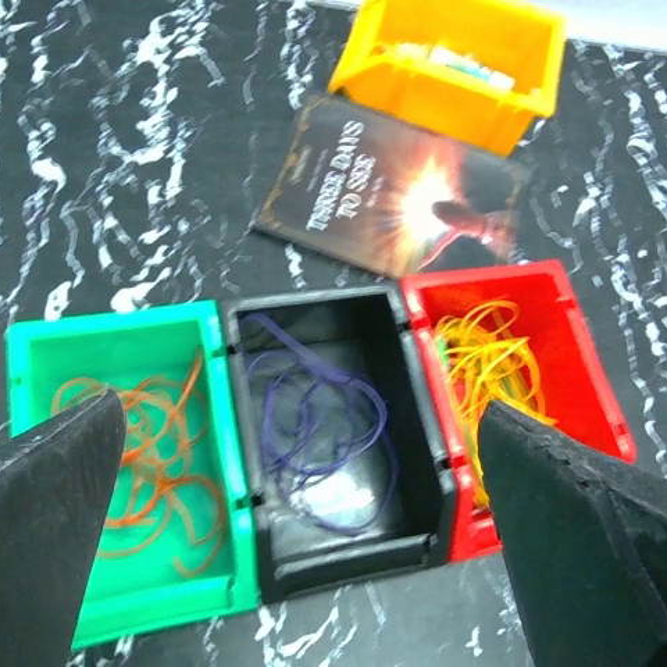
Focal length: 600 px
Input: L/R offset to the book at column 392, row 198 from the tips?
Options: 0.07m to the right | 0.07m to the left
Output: 0.07m to the right
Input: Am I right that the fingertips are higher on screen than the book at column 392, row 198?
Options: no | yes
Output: no
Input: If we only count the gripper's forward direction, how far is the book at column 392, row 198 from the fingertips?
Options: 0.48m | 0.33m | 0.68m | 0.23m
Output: 0.33m
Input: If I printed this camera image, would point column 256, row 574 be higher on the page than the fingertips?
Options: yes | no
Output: no
